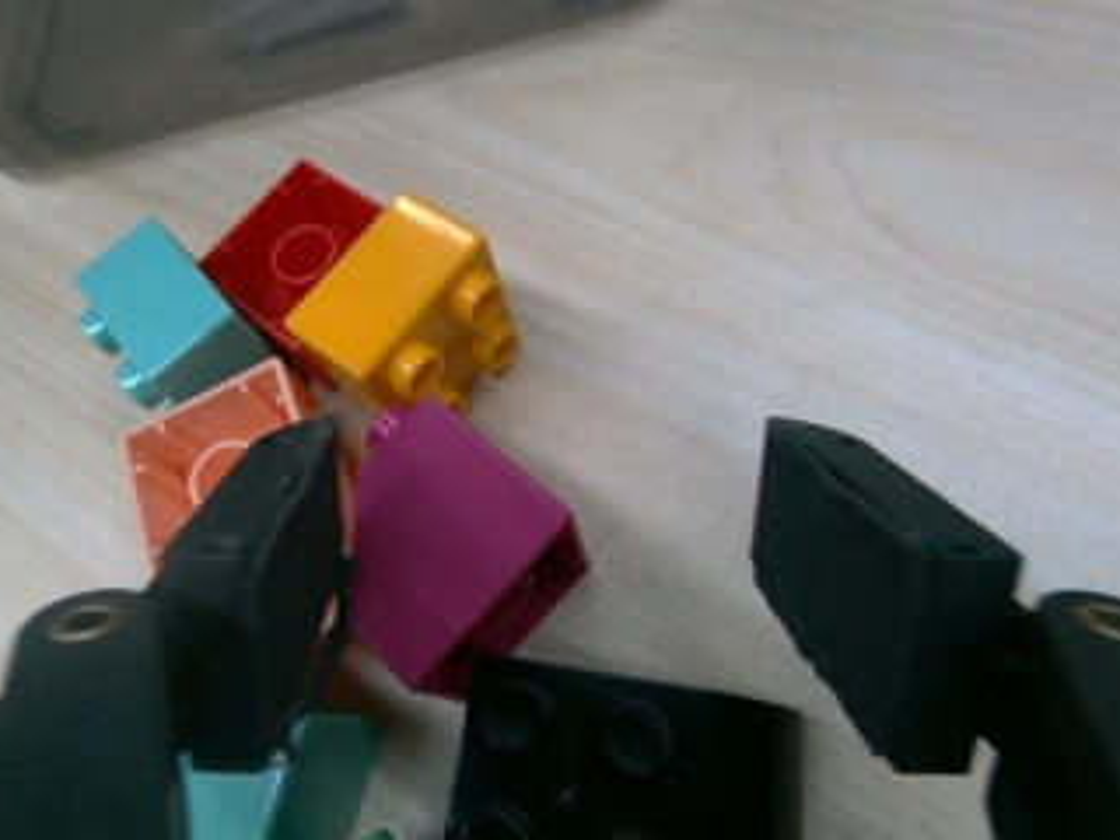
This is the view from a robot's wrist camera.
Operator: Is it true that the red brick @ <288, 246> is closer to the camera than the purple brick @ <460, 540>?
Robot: no
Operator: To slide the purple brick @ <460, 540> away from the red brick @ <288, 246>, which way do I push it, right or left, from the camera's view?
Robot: right
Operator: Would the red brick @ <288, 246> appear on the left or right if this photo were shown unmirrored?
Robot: left
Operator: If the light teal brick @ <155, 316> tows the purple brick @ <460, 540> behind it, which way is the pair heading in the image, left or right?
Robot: left
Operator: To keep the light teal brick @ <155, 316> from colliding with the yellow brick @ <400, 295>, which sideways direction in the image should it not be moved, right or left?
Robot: right
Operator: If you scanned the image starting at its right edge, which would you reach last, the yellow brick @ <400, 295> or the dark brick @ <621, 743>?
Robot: the yellow brick
